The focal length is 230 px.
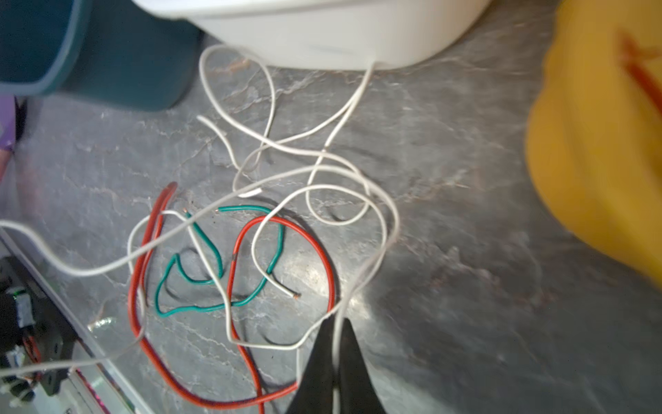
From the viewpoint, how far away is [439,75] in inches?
4.16

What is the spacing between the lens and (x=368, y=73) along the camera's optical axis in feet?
0.35

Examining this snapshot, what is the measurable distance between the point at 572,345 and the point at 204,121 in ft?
0.74

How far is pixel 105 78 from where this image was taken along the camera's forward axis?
130 millimetres

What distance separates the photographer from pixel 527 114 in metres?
0.09

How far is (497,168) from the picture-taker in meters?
0.10

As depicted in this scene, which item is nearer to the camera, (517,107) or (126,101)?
(517,107)

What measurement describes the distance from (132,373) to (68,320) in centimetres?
12.4

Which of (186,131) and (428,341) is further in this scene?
(186,131)

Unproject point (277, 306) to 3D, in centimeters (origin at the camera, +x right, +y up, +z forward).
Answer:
(-3.4, -6.0, 13.9)

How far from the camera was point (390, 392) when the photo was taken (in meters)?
0.11

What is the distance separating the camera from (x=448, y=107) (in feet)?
0.34

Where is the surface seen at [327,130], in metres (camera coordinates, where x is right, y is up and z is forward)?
(-0.004, 0.036, 0.128)

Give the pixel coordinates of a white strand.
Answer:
(397,222)

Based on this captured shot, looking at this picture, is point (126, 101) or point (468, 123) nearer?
point (468, 123)

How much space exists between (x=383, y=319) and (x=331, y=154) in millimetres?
83

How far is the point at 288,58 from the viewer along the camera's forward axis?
0.11 meters

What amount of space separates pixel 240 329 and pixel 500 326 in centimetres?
14.3

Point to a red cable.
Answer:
[131,294]

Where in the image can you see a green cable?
[200, 308]
